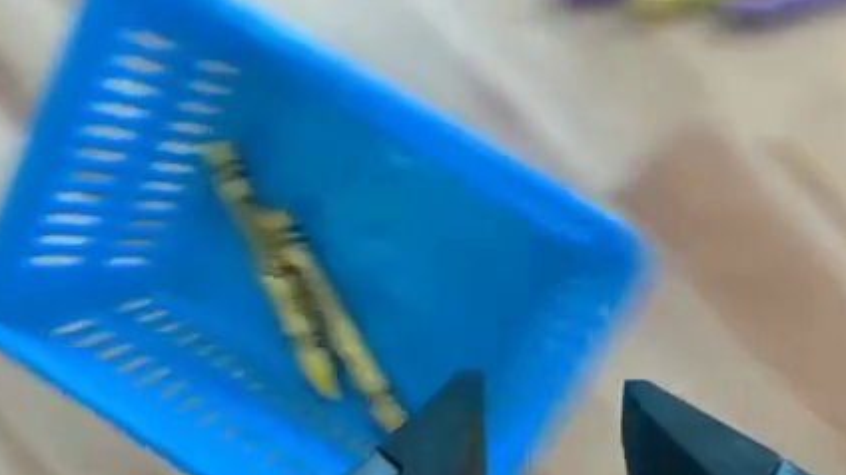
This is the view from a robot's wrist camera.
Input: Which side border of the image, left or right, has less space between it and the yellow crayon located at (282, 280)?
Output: left
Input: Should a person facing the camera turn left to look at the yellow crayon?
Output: no
